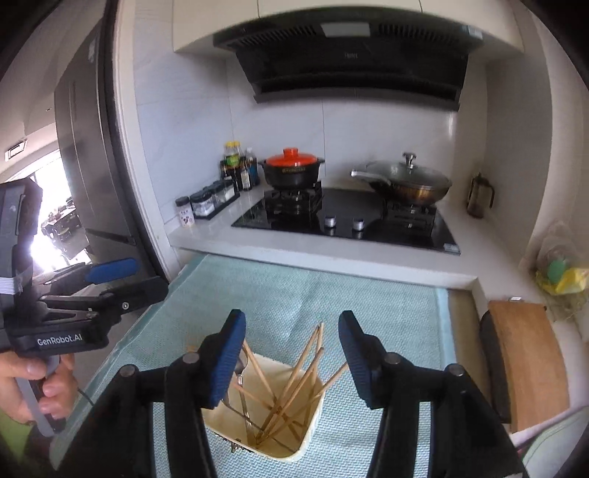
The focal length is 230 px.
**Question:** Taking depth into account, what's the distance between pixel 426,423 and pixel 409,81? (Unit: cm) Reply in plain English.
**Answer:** The actual distance between pixel 426,423 and pixel 409,81 is close to 101.7 centimeters.

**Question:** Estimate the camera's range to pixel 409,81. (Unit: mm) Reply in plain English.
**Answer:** In camera coordinates, pixel 409,81 has a depth of 575 millimeters.

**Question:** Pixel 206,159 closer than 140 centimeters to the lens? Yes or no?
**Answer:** yes

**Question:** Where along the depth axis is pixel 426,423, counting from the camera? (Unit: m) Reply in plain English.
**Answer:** Pixel 426,423 is at a depth of 0.255 meters.

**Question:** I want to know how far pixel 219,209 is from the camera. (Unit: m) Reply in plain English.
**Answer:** The camera is separated from pixel 219,209 by 0.887 meters.

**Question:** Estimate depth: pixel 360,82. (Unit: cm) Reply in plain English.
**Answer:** The depth of pixel 360,82 is 66.5 centimeters.

